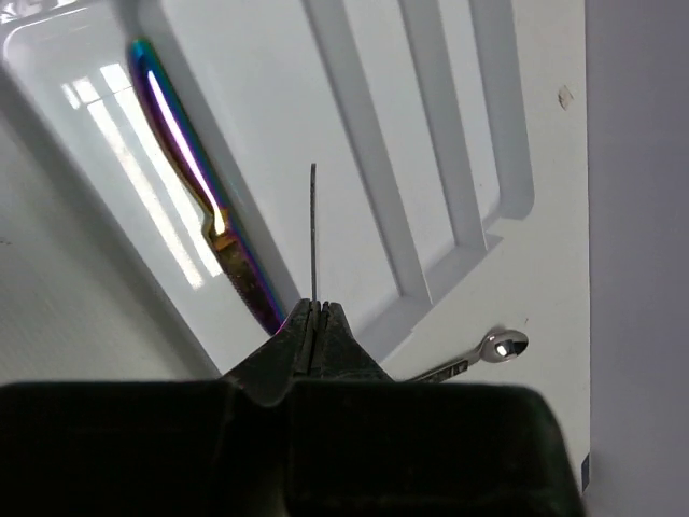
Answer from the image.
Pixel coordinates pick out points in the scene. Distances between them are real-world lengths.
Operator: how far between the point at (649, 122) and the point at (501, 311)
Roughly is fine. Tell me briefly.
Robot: They're about 11 inches apart.
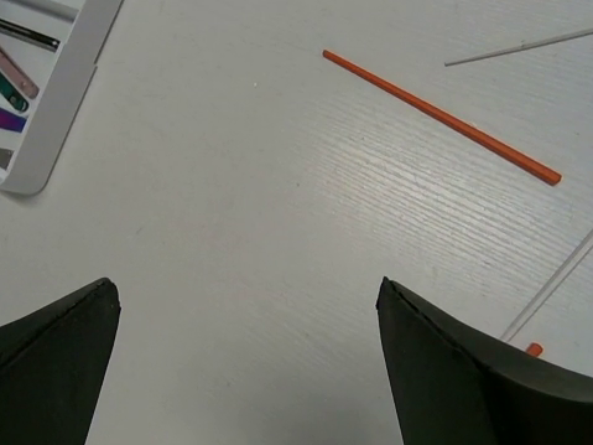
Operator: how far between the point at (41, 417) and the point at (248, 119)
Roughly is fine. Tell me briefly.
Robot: They're about 12 inches apart.
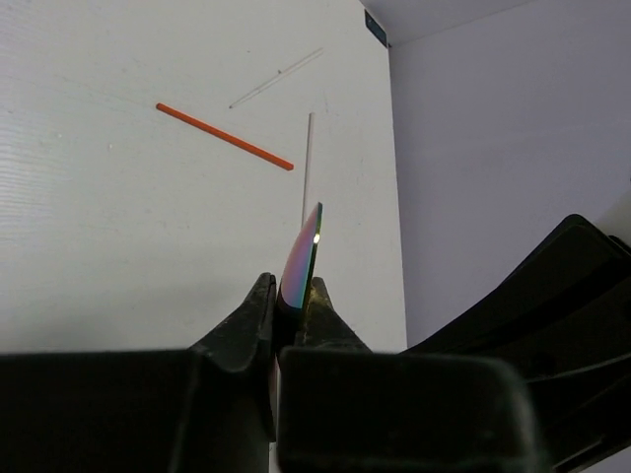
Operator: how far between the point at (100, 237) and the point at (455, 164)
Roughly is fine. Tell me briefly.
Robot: They're about 28 inches apart.
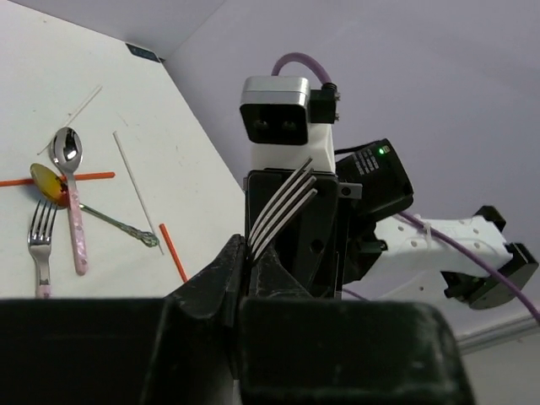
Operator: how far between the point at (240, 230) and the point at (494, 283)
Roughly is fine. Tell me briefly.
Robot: They're about 19 inches apart.
